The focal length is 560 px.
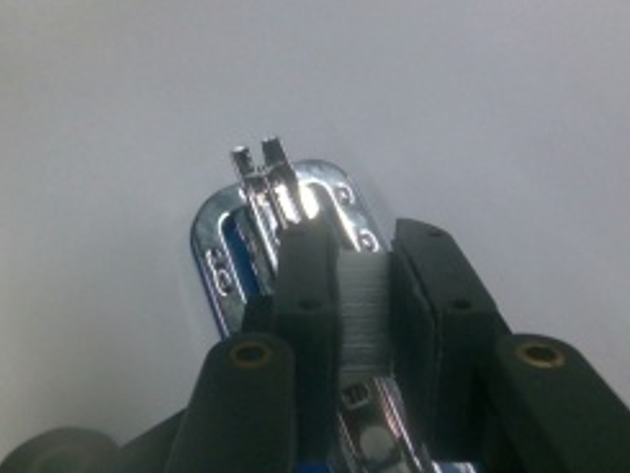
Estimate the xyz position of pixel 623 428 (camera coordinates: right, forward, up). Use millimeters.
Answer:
(31, 57, -19)

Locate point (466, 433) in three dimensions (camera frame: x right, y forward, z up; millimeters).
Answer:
(21, 77, -27)

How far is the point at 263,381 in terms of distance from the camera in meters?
0.06

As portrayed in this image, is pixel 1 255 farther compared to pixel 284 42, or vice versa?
pixel 284 42

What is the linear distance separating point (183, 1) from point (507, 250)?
0.538ft

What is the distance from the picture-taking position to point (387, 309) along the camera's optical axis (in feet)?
0.31

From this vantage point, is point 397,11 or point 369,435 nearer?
point 369,435

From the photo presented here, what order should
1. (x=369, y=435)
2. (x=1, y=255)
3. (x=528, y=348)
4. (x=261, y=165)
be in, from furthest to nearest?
(x=1, y=255) > (x=261, y=165) > (x=369, y=435) > (x=528, y=348)

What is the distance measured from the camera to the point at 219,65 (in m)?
0.22

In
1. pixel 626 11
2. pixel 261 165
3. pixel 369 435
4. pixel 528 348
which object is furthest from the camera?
pixel 626 11

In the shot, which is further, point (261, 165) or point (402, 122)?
point (402, 122)

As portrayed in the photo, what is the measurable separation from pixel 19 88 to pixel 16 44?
2.3 centimetres

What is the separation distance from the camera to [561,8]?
0.22 meters

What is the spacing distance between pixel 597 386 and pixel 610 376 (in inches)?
4.68

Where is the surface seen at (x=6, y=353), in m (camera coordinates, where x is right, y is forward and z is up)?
(-0.098, 0.175, -0.037)

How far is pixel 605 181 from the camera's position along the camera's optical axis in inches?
7.51

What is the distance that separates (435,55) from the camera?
0.705 ft

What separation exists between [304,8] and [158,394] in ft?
0.52

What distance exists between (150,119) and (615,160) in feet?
0.55

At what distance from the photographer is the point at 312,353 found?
75 millimetres

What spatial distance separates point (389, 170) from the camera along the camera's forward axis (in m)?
0.20

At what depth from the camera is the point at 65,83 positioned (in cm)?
21.7
